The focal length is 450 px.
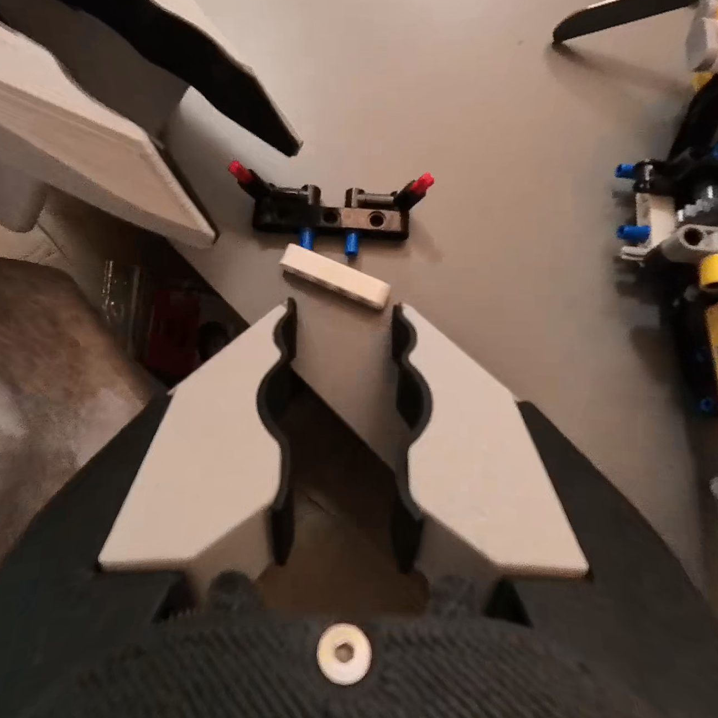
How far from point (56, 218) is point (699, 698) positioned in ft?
0.684

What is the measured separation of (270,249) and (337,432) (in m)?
0.070

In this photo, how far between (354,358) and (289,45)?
5.00 inches

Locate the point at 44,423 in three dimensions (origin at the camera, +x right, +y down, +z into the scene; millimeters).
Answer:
(-91, 18, 127)

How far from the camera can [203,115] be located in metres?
0.165

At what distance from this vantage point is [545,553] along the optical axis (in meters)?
0.066

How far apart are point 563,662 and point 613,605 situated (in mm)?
14

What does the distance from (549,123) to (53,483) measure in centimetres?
20.8

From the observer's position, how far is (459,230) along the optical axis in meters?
0.162

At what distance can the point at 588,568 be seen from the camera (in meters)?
0.065

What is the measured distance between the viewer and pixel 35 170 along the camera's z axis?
3.63 inches

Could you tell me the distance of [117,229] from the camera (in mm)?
159

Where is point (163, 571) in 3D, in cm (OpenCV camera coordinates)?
(-2.7, 2.9, 6.2)

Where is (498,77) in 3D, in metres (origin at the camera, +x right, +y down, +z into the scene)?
(0.054, -0.110, 0.171)

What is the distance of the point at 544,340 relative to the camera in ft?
0.515

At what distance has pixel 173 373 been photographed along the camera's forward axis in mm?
263

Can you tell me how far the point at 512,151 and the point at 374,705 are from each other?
17.4 centimetres

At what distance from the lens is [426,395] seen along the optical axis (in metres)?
0.095
